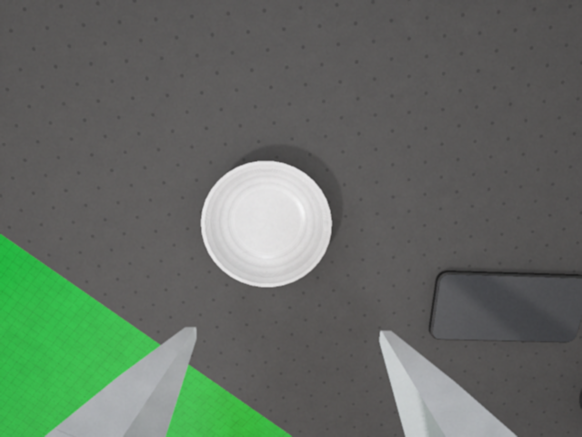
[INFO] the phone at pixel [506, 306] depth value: 0.382m
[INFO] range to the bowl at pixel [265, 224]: 0.360m
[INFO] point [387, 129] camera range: 0.344m
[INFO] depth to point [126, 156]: 0.345m
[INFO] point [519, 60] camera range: 0.331m
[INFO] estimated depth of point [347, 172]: 0.353m
